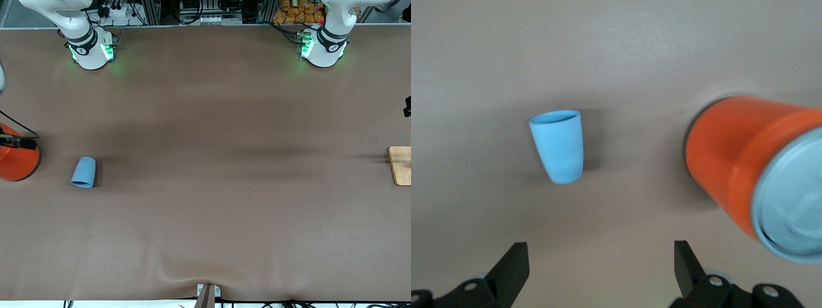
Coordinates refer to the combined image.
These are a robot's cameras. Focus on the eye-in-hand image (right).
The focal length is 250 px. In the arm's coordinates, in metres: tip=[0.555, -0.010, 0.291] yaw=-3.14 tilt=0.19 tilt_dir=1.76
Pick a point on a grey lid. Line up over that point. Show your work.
Grey lid: at (797, 198)
Spot straight below the gripper: (604, 139)
Gap right in the picture ≈ 0.203 m
Gap up in the picture ≈ -0.017 m
Picture right, in the arm's axes = (cos(yaw), sin(yaw)) = (cos(-3.14), sin(-3.14)) = (-1.000, -0.002)
Picture up, in the arm's axes = (-sin(yaw), cos(yaw)) = (0.002, -1.000)
Move = gap right × picture right + gap up × picture up = 0.203 × (-1.000, -0.002) + (-0.017) × (0.002, -1.000) = (-0.203, 0.017) m
Goal = tip + move = (0.555, -0.010) + (-0.203, 0.017) = (0.352, 0.007) m
Distance to move = √((-0.203)² + 0.017²) = 0.204 m
Lined up to begin with (within 0.02 m)? 0.204 ≥ 0.02, so no
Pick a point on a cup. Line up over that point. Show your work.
Cup: at (559, 146)
Spot straight below the gripper: (604, 139)
Gap right in the picture ≈ -0.066 m
Gap up in the picture ≈ 0.007 m (measured in the arm's xy plane; from this camera angle, the point appears below the landing spot)
Picture right, in the arm's axes = (cos(yaw), sin(yaw)) = (cos(-3.14), sin(-3.14)) = (-1.000, -0.002)
Picture up, in the arm's axes = (-sin(yaw), cos(yaw)) = (0.002, -1.000)
Move = gap right × picture right + gap up × picture up = -0.066 × (-1.000, -0.002) + 0.007 × (0.002, -1.000) = (0.066, -0.007) m
Goal = tip + move = (0.555, -0.010) + (0.066, -0.007) = (0.621, -0.017) m
Distance to move = √(0.066² + (-0.007)²) = 0.066 m
Lined up to begin with (within 0.02 m)? 0.066 ≥ 0.02, so no
